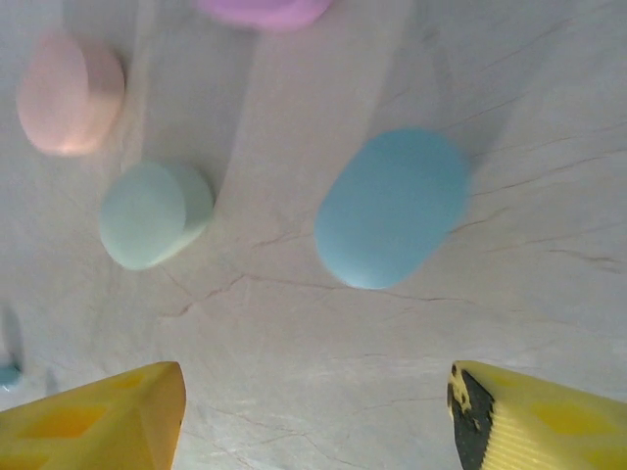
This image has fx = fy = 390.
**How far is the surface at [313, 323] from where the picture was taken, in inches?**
Roughly 7.0 in.

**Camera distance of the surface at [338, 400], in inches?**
Roughly 7.1 in.

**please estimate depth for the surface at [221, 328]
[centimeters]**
Roughly 20.0 cm.

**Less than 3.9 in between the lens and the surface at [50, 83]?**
Nope.

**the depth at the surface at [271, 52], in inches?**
Roughly 6.2 in.

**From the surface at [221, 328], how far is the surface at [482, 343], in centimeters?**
Roughly 12.4 cm.

